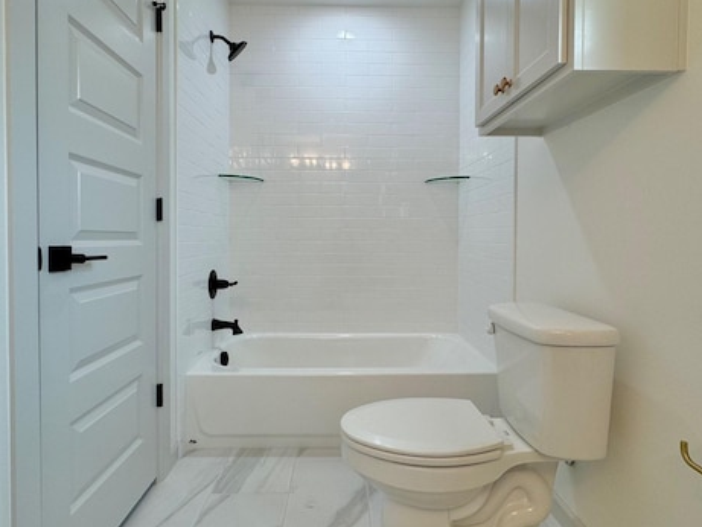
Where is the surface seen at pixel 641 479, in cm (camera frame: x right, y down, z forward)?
(77, 56, 113)

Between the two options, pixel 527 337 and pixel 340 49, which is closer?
pixel 527 337

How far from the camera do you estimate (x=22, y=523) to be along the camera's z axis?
967mm

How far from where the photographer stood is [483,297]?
2.27 meters

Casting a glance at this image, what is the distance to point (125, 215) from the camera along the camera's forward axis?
4.51 ft

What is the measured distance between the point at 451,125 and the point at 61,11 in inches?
85.5

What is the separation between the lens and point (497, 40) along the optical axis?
1.30 metres

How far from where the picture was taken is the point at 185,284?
1.91m

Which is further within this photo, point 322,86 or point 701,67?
point 322,86

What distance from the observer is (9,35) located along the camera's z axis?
853mm

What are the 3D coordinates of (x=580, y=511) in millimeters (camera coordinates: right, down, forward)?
(757, 810, 1423)

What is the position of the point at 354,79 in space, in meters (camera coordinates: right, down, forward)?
(0.02, -1.19, 2.60)

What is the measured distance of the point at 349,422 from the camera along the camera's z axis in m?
1.29

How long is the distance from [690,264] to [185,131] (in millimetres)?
1882

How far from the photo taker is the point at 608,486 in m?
1.28

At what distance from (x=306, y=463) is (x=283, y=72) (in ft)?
7.35

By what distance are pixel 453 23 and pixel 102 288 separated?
99.8 inches

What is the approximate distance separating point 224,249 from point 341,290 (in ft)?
2.57

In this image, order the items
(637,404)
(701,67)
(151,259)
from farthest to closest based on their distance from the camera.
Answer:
(151,259) → (637,404) → (701,67)

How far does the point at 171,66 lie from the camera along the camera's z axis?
5.49 ft

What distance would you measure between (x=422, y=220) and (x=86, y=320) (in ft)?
6.55

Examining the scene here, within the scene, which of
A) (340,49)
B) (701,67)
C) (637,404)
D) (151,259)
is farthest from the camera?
(340,49)
